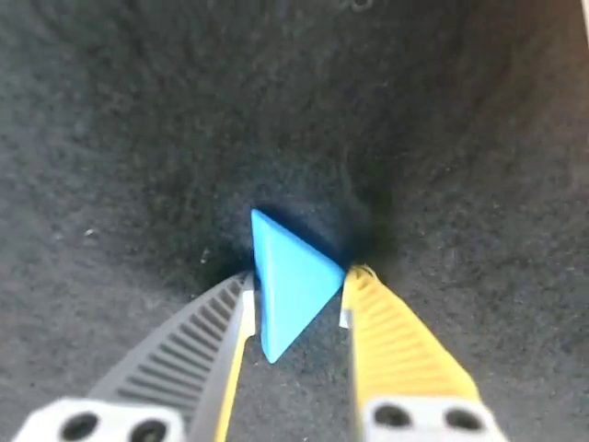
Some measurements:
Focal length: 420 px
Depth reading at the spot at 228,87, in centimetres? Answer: Looks like 8.3 centimetres.
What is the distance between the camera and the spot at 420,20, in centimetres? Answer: The spot at 420,20 sits about 8.3 centimetres away.
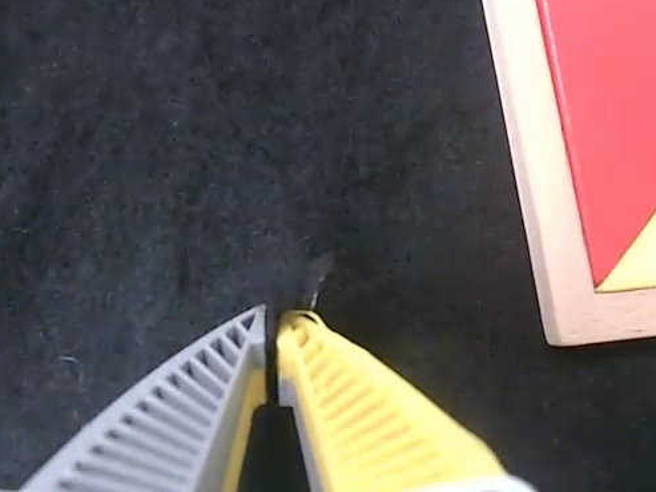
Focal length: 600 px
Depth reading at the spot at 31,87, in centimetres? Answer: Looks like 14.6 centimetres.
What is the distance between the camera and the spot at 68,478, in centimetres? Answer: The spot at 68,478 sits about 8.1 centimetres away.
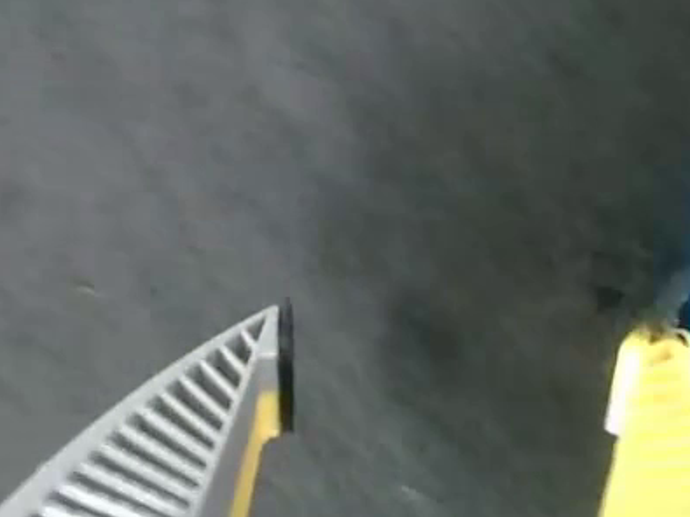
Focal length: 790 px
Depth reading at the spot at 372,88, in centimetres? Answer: Looks like 12.1 centimetres.
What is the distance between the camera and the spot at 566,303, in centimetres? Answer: The spot at 566,303 sits about 11.8 centimetres away.
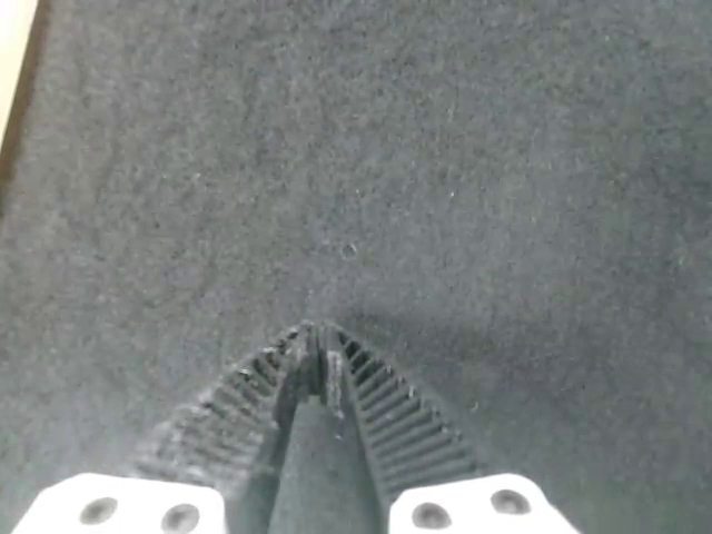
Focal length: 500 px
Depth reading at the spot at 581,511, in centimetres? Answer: Looks like 13.5 centimetres.
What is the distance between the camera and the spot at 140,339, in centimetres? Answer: The spot at 140,339 sits about 13.5 centimetres away.
